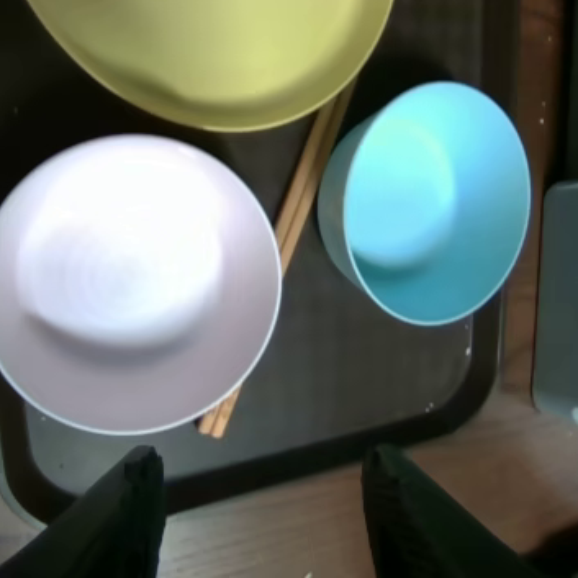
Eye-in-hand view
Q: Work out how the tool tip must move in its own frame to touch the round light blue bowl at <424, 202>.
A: right 98 mm, down 22 mm, forward 233 mm
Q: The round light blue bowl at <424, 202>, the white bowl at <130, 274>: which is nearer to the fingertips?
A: the white bowl
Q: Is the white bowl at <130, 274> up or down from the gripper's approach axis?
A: down
